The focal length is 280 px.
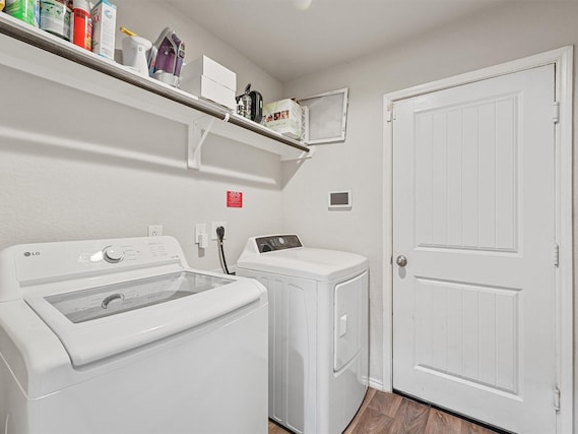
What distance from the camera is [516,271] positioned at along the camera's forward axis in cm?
158

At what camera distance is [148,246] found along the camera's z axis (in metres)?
1.31

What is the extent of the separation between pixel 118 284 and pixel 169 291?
226 mm

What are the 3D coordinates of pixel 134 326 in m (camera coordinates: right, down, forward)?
(-0.40, 0.28, 0.71)

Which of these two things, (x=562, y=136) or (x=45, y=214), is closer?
(x=45, y=214)

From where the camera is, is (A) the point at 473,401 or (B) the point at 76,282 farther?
(A) the point at 473,401

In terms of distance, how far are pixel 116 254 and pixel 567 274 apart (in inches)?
86.0

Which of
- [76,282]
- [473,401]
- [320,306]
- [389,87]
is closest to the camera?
[76,282]

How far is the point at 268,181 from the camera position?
2.34m

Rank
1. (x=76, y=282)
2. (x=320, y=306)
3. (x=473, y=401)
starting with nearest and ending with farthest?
1. (x=76, y=282)
2. (x=320, y=306)
3. (x=473, y=401)

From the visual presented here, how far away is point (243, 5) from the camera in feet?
5.33

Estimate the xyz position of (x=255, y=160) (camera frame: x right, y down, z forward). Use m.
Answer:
(-0.27, -0.45, 2.20)

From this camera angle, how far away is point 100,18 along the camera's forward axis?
1119mm

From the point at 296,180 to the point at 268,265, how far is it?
1.02 metres

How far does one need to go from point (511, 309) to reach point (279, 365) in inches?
53.5

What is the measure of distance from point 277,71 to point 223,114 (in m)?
1.10

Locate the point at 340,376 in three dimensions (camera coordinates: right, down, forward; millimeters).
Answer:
(289, 888, 1551)

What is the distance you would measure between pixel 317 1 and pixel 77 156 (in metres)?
1.51

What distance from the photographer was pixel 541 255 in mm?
1516

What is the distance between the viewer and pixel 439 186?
1800mm

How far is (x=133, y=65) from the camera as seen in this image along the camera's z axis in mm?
1253

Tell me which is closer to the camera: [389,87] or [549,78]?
[549,78]

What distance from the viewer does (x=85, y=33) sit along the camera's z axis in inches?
42.3
